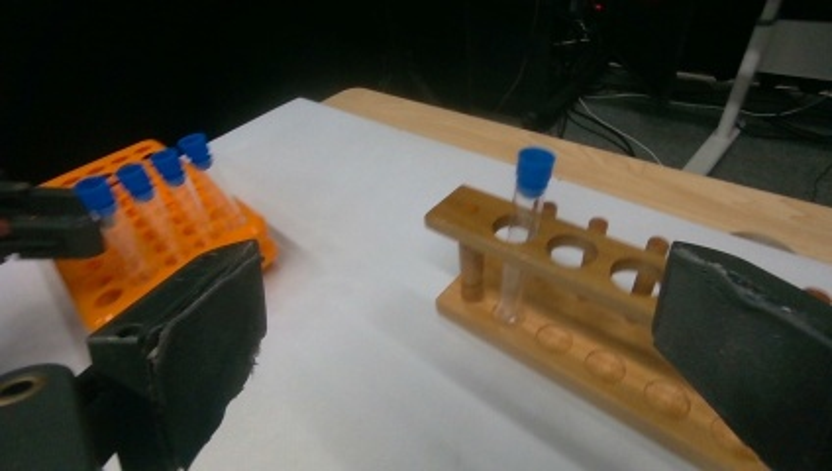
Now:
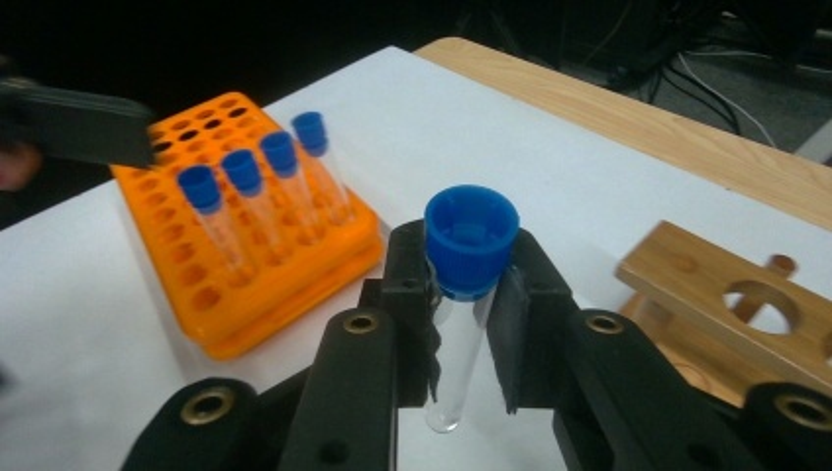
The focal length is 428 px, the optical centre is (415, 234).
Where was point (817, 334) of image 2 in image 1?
[545, 238]
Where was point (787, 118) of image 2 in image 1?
[672, 145]
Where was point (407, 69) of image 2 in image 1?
[311, 115]
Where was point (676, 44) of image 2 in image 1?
[574, 90]
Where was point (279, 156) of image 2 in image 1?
[166, 166]
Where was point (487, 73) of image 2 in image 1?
[382, 114]
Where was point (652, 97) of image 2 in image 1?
[561, 135]
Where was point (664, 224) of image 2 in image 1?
[462, 187]
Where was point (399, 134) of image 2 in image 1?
[300, 165]
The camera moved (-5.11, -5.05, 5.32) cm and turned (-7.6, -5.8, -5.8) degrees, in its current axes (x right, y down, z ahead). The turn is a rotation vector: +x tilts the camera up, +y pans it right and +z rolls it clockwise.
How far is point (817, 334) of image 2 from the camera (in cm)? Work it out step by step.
In image 1: (545, 238)
Lens distortion: small
Without the rotation = (545, 238) rotated by (7.6, 5.8, 5.8) degrees = (597, 196)
Disparity in x = 597 - 817 = -220 px
Pixels from centre = 597 - 415 = 182 px
Depth = (focal length × move right - pixels from centre × move ahead) / disparity = (428 × (-5.11) - 182 × 5.32) / (-220) = (-2187.08 - 968.24) / (-220) = -3155.32 / (-220) = 14.3 cm
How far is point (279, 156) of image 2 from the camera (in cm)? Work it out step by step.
In image 1: (166, 166)
Lens distortion: small
Without the rotation = (166, 166) rotated by (7.6, 5.8, 5.8) degrees = (224, 89)
Disparity in y = 89 - 156 = -67 px
Pixels from centre = 89 - 234 = -145 px
Depth = (focal length × move down - pixels from centre × move ahead) / disparity = (428 × (-5.05) - (-145) × 5.32) / (-67) = (-2161.4 - (-771.4)) / (-67) = -1390 / (-67) = 20.7 cm
